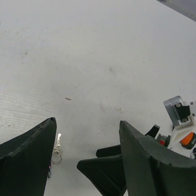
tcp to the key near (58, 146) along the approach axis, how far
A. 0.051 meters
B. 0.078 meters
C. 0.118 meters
B.
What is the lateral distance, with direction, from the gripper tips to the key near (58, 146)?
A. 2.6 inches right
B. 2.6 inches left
B.
